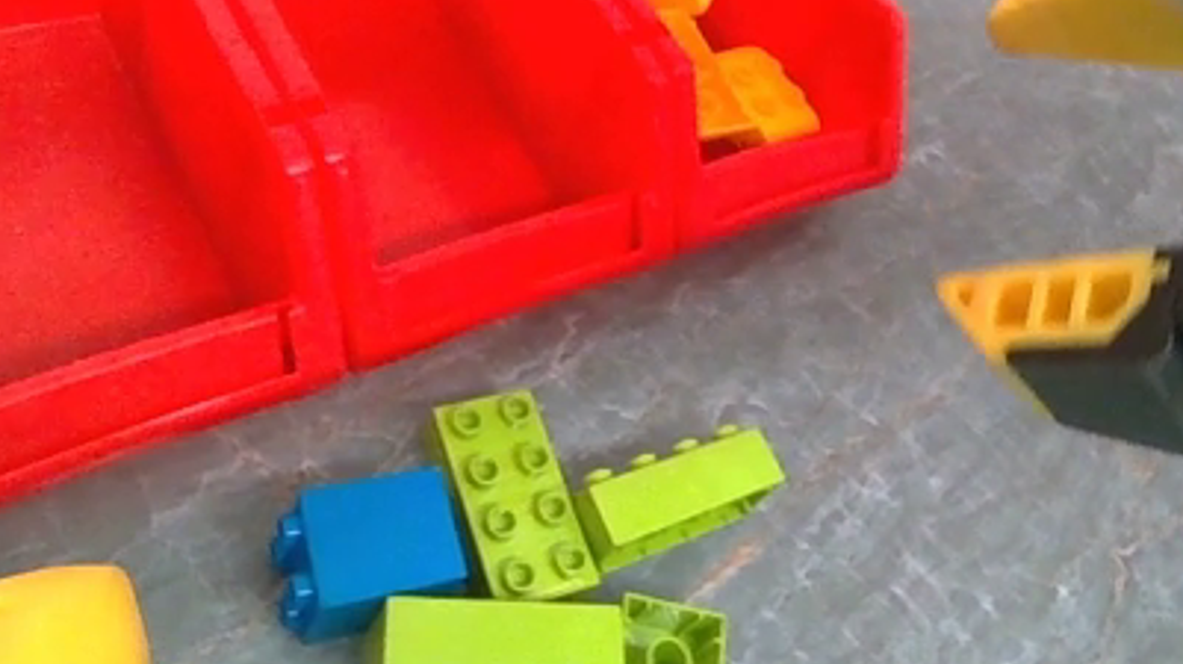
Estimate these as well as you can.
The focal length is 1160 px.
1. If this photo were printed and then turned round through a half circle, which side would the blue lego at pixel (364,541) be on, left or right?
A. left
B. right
B
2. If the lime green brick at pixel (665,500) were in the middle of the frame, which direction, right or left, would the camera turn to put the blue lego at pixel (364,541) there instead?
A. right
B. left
B
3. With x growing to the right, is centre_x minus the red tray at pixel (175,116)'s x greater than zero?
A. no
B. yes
B
